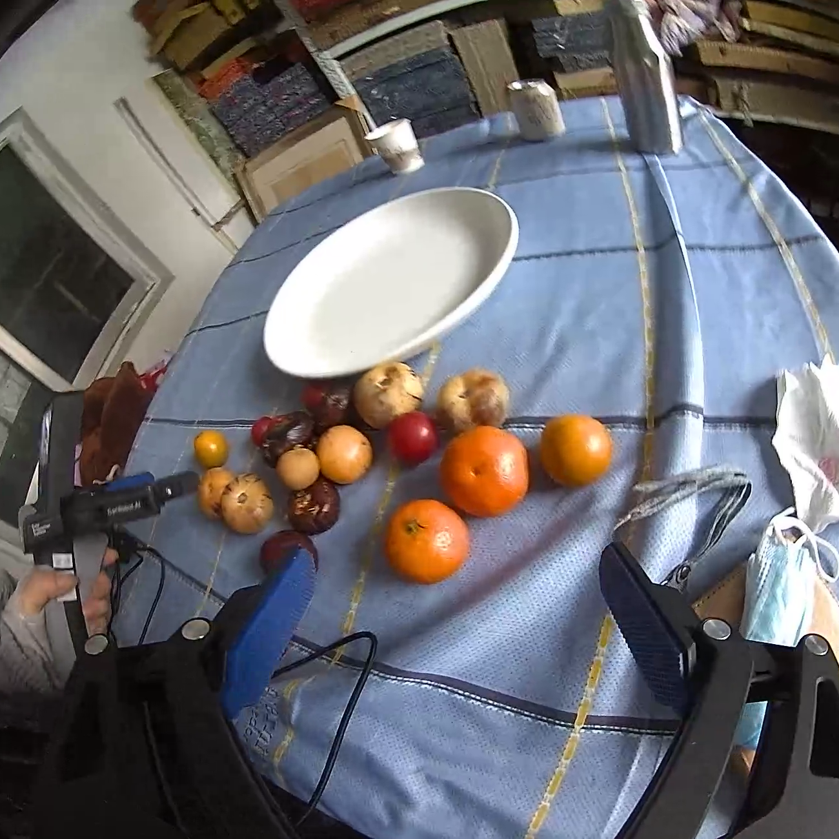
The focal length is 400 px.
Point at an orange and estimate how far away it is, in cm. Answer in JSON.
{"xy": [425, 541], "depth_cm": 18.9}
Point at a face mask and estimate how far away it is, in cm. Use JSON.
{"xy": [776, 594], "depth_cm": 11.4}
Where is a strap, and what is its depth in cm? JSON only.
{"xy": [685, 487], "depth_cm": 17.1}
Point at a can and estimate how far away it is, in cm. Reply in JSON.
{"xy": [535, 110], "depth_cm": 39.0}
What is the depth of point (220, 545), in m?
0.294
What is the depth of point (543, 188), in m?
0.365
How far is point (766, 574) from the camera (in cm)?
12.2
